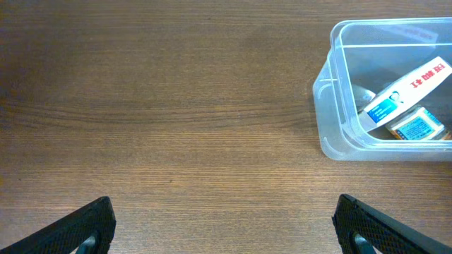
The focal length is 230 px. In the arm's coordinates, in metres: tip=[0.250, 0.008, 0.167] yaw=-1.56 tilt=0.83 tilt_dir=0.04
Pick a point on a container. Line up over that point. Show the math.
Container: at (382, 48)
Going straight down, the gripper lands at: (229, 214)
Gap right in the image: about 0.173 m
Gap up in the image: about 0.177 m
Image right, in the arm's axes = (cos(yaw), sin(yaw)) = (cos(-1.56), sin(-1.56)) = (0.011, -1.000)
Image up, in the arm's axes = (-sin(yaw), cos(yaw)) = (1.000, 0.011)
Move = gap right * image right + gap up * image up = 0.173 * (0.011, -1.000) + 0.177 * (1.000, 0.011) = (0.179, -0.171) m
New position = tip + move = (0.250, 0.008) + (0.179, -0.171) = (0.429, -0.163) m
Length of the move = sqrt(0.179^2 + (-0.171)^2) = 0.248 m
Lined up before the move (within 0.02 m)? 0.248 >= 0.02, so no
